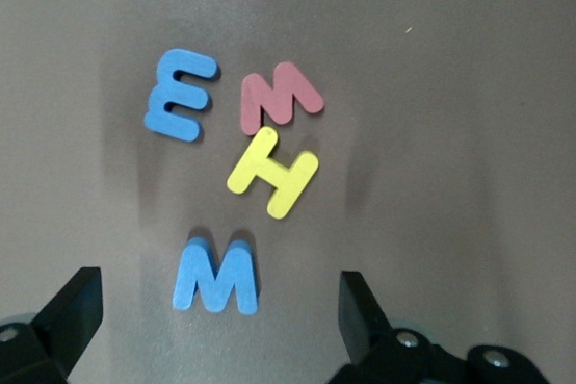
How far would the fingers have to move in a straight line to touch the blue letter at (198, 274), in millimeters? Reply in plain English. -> From the fingertips, the distance to the blue letter at (198, 274) comes to 18 millimeters.
